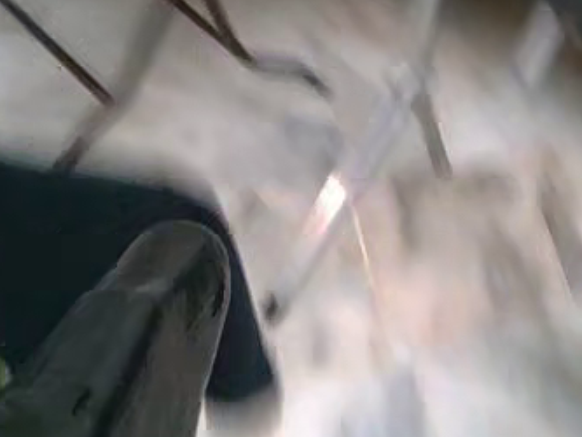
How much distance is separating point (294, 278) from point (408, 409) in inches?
9.78

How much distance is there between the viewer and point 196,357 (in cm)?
8.9

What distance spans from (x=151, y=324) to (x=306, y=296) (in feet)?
3.192

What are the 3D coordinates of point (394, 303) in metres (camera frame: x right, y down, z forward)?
(0.155, 0.127, 1.055)

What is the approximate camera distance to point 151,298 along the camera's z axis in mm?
77

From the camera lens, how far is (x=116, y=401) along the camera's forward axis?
0.213 feet

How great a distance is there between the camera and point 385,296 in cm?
106.1

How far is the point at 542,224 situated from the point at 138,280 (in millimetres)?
1224

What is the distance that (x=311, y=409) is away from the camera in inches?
36.74

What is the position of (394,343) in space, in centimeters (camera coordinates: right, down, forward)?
(14.9, 17.9, 101.0)

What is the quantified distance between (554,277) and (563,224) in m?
0.129

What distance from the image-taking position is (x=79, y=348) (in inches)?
2.73

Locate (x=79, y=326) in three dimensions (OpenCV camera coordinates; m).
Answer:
(-0.021, 0.011, 0.073)

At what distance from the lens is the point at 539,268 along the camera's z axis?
1.149 metres

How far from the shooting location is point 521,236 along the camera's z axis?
3.894 feet

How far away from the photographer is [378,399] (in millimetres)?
953
